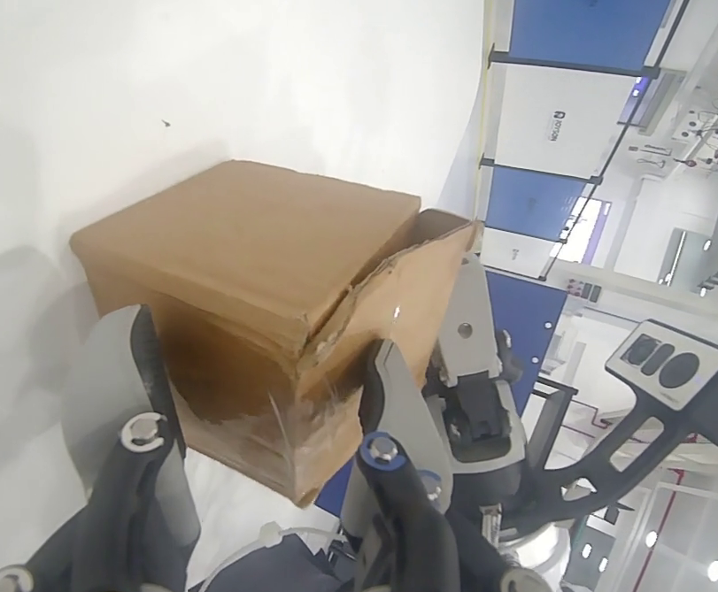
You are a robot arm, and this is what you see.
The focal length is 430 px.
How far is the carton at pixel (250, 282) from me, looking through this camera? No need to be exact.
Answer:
4 inches
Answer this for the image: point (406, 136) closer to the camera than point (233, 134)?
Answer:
no
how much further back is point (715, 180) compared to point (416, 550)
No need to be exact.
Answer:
223 inches
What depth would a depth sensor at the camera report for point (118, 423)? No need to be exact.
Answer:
3 inches
